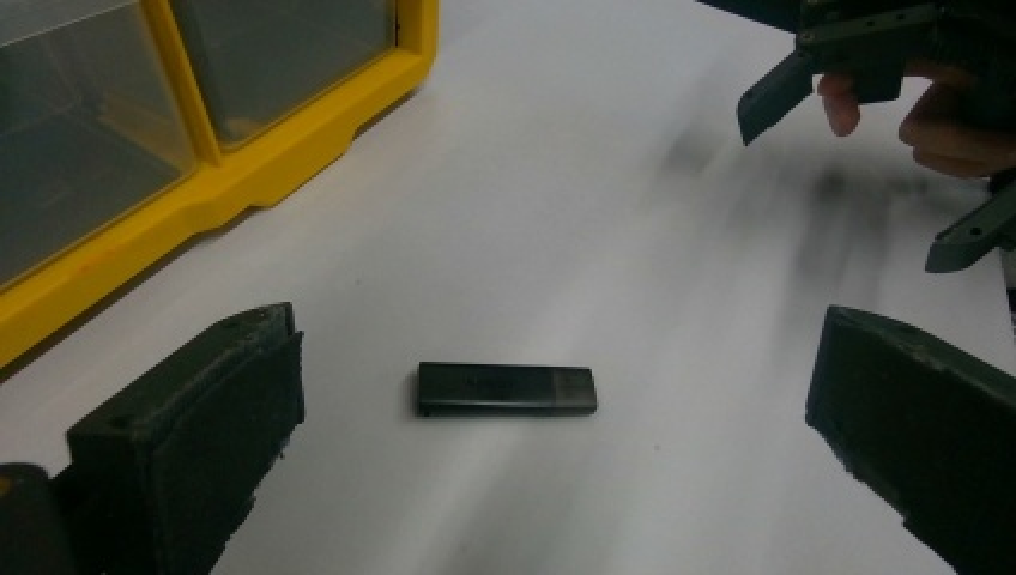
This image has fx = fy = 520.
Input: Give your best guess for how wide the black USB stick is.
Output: Just about 1.6 cm.
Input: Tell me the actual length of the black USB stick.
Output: I'd put the black USB stick at 6.1 cm.
